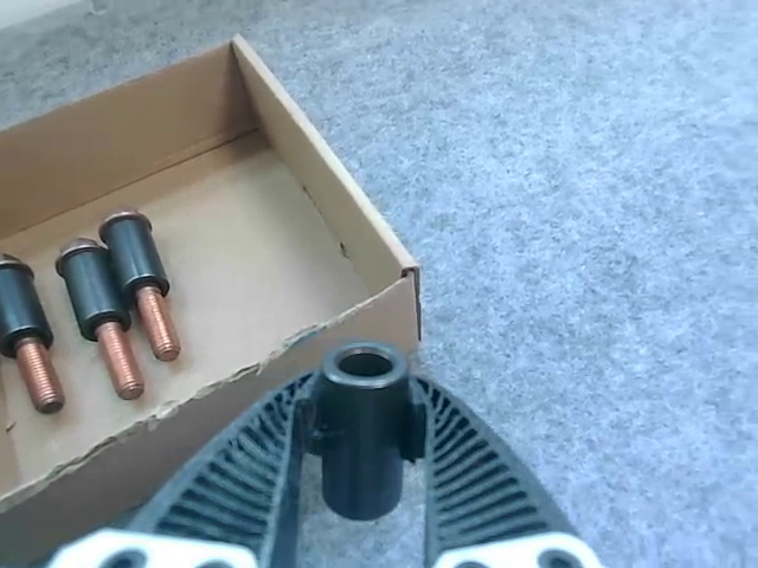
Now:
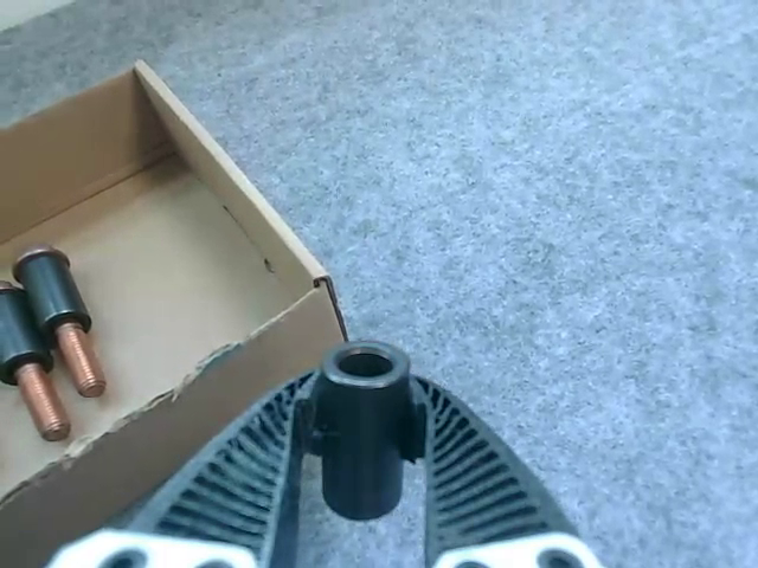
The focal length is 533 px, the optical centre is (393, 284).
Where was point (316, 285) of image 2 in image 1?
[404, 275]
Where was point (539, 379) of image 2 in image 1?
[613, 394]
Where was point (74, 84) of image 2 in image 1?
[163, 53]
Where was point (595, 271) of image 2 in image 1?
[679, 289]
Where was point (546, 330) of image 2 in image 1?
[624, 345]
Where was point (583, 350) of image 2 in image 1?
[662, 370]
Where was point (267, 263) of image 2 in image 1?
[342, 247]
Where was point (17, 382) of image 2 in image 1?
[97, 339]
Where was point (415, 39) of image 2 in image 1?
[504, 34]
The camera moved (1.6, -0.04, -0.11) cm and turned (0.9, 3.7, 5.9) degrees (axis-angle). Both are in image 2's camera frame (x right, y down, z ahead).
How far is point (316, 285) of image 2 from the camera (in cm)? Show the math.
Same point in image 1: (404, 275)
Lens distortion: small
With the camera's turn undone = (404, 275) rotated by (-0.9, -3.7, -5.9) degrees = (369, 284)
Shift in x = 369 - 316 = 53 px
Pixels from centre = 369 - 393 = -24 px
Depth = (focal length × move right - pixels from centre × move ahead) / shift = (533 × 1.6 - (-24) × (-0.11)) / 53 = (852.8 - 2.64) / 53 = 850.16 / 53 = 16.0 cm
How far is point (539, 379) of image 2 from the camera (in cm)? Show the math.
Same point in image 1: (613, 394)
Lens distortion: small
With the camera's turn undone = (613, 394) rotated by (-0.9, -3.7, -5.9) degrees = (585, 379)
Shift in x = 585 - 539 = 46 px
Pixels from centre = 585 - 393 = 192 px
Depth = (focal length × move right - pixels from centre × move ahead) / shift = (533 × 1.6 - 192 × (-0.11)) / 46 = (852.8 - (-21.12)) / 46 = 873.92 / 46 = 19.0 cm
